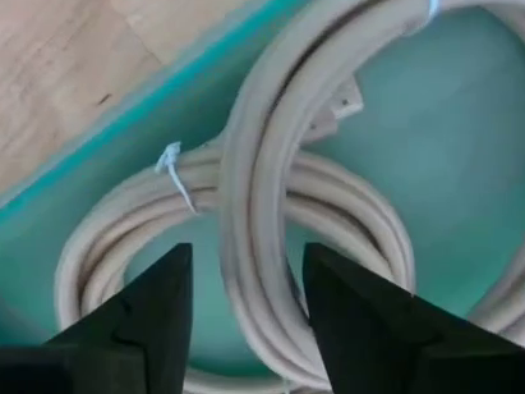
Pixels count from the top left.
Query: would 0.6 inches of forward travel leave the gripper short of the tray located at 460,206
True or false?
Result: true
Query: For this frame, decide whether the end effector is aligned with the tray located at 460,206 to within 1.8 inches. True or false?
Result: false
